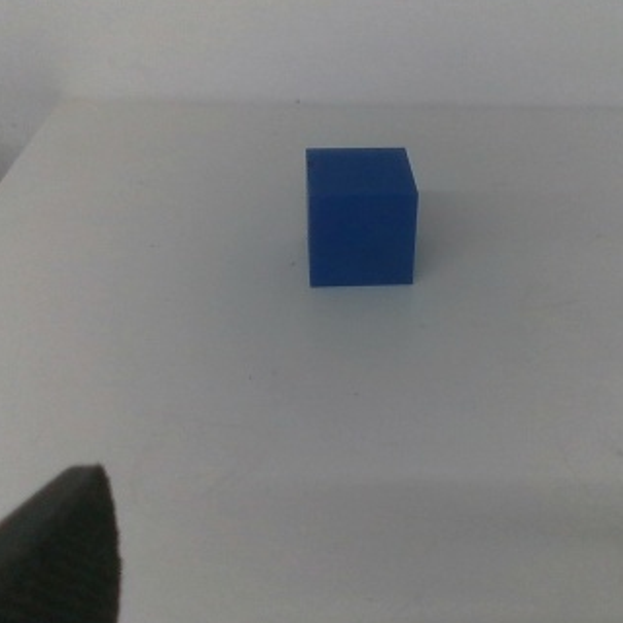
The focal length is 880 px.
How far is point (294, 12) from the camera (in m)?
0.590
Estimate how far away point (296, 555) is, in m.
0.299
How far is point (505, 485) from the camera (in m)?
0.326
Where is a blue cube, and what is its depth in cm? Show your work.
Position in the image: (359, 178)
Edges: (362, 148), (362, 285)
Size in pixels = 285 - 148 = 137 px
Physical size ~ 6.8 cm
Distance from the camera = focal length * physical size / size in pixels = 880 * 6.8 / 137 = 43.7 cm
